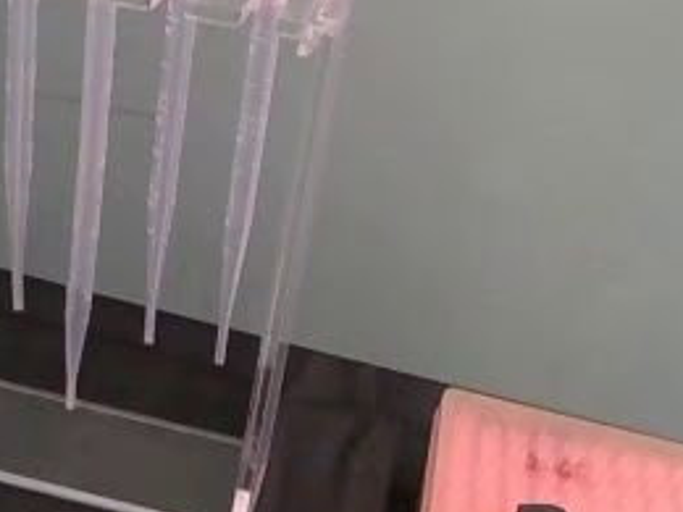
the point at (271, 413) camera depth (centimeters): 34.1
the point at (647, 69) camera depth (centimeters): 66.5
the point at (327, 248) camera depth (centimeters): 77.0
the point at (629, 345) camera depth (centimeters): 77.5
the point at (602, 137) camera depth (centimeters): 69.3
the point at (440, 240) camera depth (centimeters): 75.1
